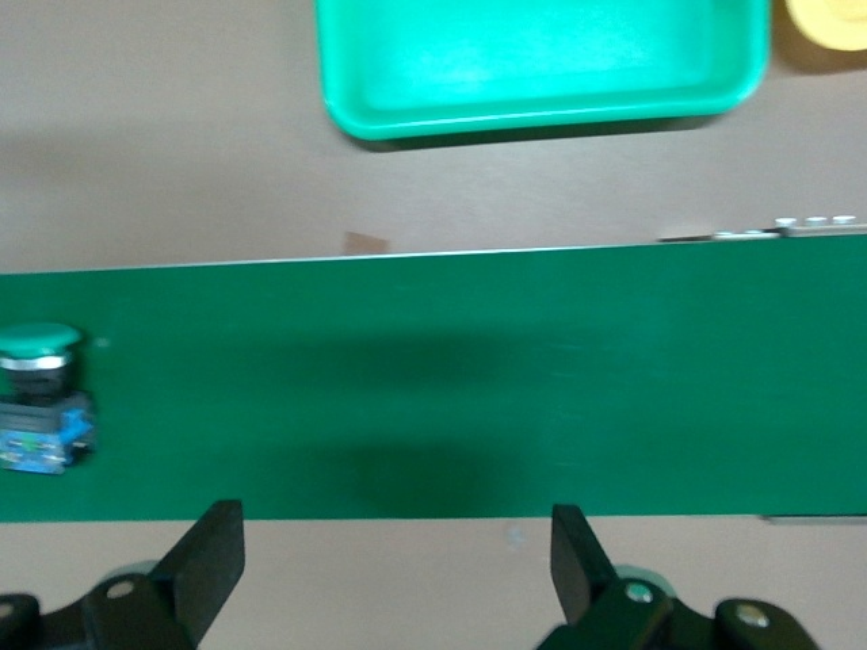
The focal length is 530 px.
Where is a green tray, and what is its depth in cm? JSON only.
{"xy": [440, 67], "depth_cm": 32.3}
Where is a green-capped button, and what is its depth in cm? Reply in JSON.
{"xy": [34, 339], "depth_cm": 27.8}
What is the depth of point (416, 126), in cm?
30.7
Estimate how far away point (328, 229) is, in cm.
34.5
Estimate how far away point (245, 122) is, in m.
0.34
